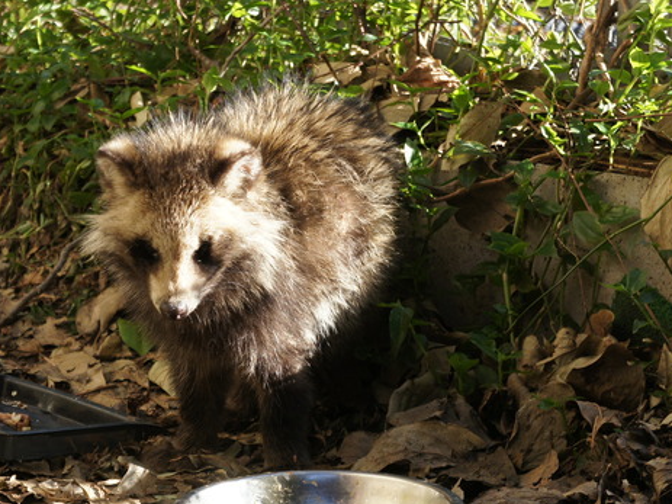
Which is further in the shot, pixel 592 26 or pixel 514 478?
pixel 592 26

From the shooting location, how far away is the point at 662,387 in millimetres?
3843

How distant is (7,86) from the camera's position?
610cm

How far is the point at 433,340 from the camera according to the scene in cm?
480

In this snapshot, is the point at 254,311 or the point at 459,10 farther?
the point at 459,10

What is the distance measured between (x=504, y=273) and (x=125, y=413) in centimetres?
154

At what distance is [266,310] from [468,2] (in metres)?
1.75

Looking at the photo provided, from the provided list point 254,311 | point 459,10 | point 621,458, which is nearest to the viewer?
point 621,458

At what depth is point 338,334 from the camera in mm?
4564

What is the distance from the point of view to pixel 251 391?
184 inches

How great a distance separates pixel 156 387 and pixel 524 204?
173 centimetres

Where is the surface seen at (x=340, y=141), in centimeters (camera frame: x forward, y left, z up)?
(463, -2, 41)

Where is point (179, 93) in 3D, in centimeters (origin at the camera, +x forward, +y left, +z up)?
(546, 70, 70)

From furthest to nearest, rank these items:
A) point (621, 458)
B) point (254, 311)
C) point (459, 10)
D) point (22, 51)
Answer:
point (22, 51), point (459, 10), point (254, 311), point (621, 458)

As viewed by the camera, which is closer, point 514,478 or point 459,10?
point 514,478

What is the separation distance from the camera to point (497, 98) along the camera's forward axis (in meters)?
4.83

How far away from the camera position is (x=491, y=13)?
487 centimetres

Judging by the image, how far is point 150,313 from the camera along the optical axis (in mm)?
4386

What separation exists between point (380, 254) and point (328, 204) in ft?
1.03

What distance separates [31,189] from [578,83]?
2700mm

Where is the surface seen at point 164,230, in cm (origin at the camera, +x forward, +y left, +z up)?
(410, 57, 7)

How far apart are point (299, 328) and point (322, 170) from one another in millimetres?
591

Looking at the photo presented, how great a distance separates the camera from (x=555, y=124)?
14.7 ft
